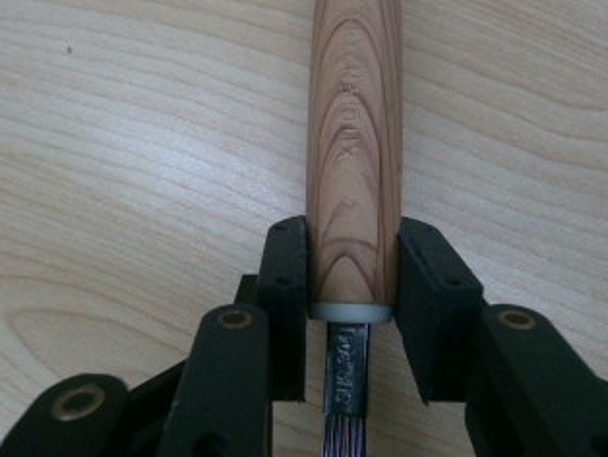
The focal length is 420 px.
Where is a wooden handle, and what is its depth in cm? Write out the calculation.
Pixel: (355, 111)
Edge pixels: (308, 156), (399, 158)
Size in the image = √((399 - 308)² + (158 - 156)²) = 91 px
Actual size ≈ 2.0 cm
Distance from the camera = focal length · actual size / size in the image = 420 · 2.0 / 91 = 9.2 cm
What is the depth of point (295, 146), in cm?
13.0
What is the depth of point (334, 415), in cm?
8.3
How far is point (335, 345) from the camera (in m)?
0.085
